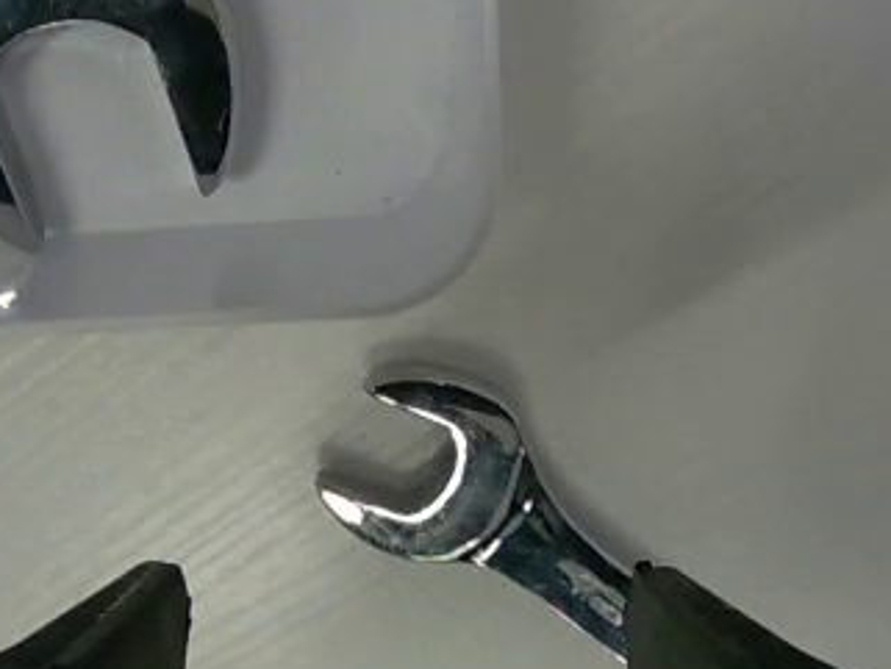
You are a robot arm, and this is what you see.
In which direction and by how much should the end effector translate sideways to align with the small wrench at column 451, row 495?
Right: 8 millimetres
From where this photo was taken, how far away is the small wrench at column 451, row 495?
Approximately 182 millimetres
